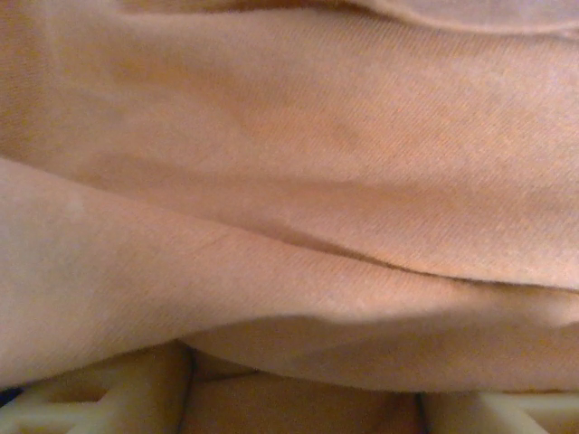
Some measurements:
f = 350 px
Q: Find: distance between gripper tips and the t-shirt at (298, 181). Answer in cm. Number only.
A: 4.7
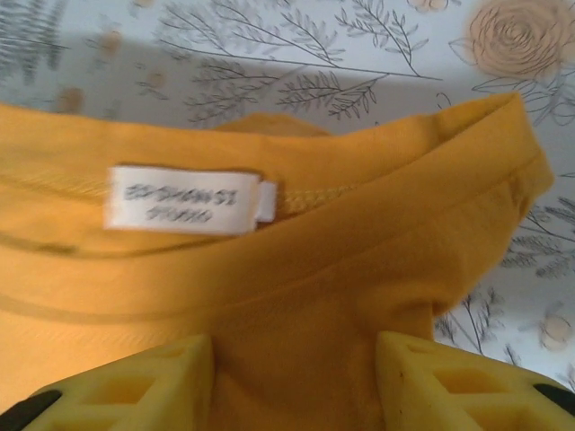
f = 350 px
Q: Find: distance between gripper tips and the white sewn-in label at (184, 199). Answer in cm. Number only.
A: 5.1
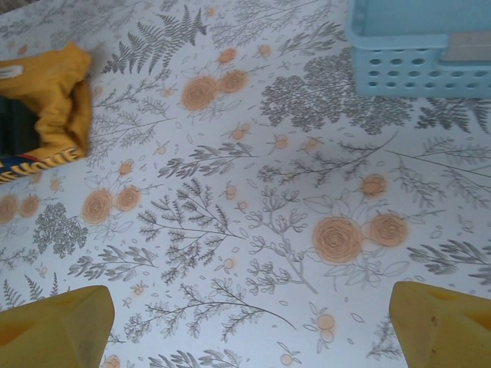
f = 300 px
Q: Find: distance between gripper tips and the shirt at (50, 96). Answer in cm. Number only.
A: 37.5
